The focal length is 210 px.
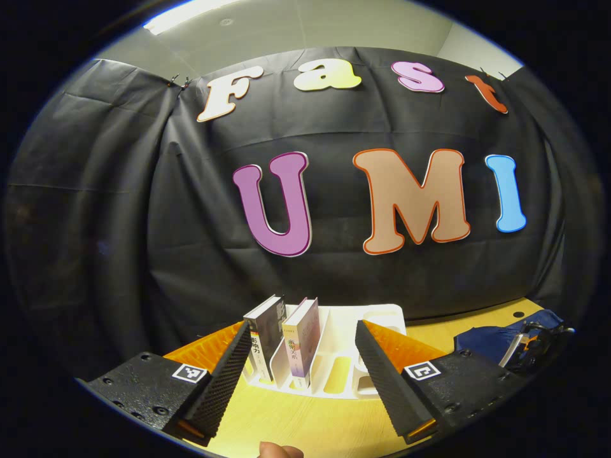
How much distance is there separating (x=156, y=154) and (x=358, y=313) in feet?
3.013

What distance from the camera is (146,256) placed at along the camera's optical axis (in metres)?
0.522

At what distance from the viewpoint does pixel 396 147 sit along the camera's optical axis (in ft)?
1.659

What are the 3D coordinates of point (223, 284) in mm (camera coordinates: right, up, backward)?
(-295, -227, -668)

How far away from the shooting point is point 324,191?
55.8cm

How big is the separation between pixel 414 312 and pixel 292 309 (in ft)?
1.315

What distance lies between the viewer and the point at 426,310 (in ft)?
1.778

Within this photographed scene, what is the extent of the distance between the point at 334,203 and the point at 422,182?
26.2cm

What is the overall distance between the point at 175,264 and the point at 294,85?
864mm

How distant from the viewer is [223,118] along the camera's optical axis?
676 mm

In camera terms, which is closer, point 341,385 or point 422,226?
point 341,385

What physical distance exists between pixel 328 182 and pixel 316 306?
37.8 centimetres

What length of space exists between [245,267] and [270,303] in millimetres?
256

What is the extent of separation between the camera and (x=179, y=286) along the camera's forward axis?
582mm

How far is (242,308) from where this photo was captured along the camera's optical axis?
697 millimetres

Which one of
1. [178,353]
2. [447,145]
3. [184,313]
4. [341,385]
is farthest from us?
[184,313]

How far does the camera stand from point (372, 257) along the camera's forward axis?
1.776ft

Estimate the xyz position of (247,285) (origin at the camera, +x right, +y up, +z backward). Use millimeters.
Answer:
(-208, -229, -682)

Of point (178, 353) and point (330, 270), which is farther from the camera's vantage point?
point (330, 270)

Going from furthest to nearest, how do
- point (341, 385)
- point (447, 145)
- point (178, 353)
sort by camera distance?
point (447, 145) → point (341, 385) → point (178, 353)

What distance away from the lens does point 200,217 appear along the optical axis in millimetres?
640

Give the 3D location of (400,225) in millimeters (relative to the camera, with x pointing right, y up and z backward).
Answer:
(254, 12, -507)
